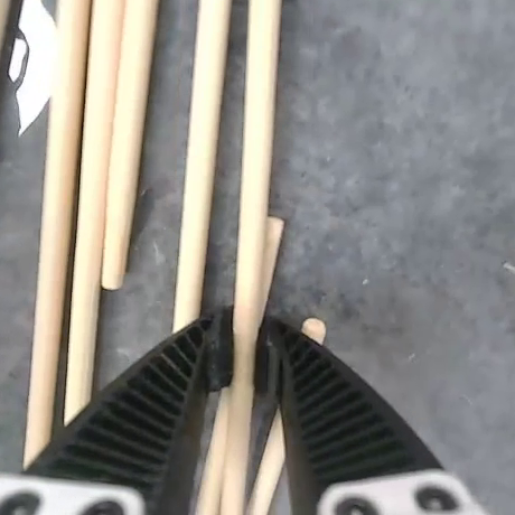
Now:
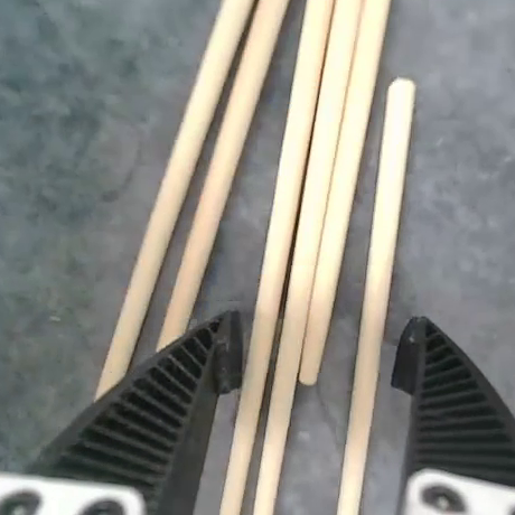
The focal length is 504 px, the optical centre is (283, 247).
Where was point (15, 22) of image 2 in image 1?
out of view
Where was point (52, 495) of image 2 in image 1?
on the gripper
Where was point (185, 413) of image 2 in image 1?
on the gripper
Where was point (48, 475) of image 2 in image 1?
on the gripper
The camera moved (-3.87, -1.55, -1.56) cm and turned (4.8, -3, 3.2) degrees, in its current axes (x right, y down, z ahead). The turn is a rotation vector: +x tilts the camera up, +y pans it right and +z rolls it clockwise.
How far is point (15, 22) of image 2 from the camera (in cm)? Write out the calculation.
In image 1: out of view, so can't triangulate
Estimated depth ≈ 11.0 cm
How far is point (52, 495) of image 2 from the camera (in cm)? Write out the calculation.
In image 1: it moves with the camera, so can't triangulate
Estimated depth ≈ 7.2 cm
